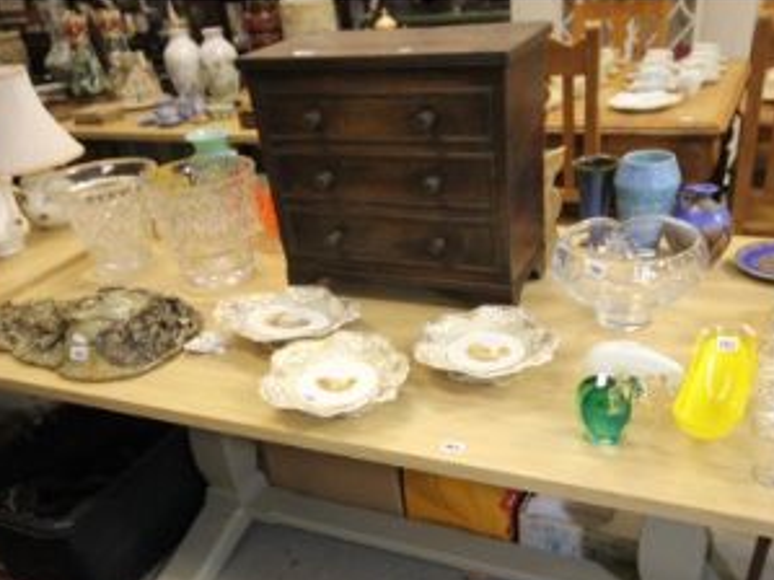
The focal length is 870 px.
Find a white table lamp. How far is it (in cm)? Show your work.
Position in the image: (14, 146)
Opposite edges: (14, 66), (14, 252)
Apparent span = 252 - 66 = 186 px
Real span: about 36.2 cm
Depth = focal length * real span / apparent span = 870 * 36.2 / 186 = 169.3 cm
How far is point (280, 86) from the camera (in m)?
1.287
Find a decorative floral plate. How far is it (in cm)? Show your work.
Position in the image: (335, 374)
Opposite edges: (260, 387), (407, 366)
Apparent span = sqrt((407 - 260)^2 + (387 - 366)^2) = 148 px
Real span: about 20.9 cm
Depth = focal length * real span / apparent span = 870 * 20.9 / 148 = 122.9 cm
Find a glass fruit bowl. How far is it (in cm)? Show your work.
Position in the image: (630, 265)
Opposite edges: (552, 273), (707, 257)
Apparent span = sqrt((707 - 552)^2 + (273 - 257)^2) = 156 px
Real span: about 24.2 cm
Depth = focal length * real span / apparent span = 870 * 24.2 / 156 = 135.0 cm
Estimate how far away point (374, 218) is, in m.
1.364
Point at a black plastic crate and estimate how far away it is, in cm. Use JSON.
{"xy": [84, 501], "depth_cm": 172.2}
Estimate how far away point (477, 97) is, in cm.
118.6
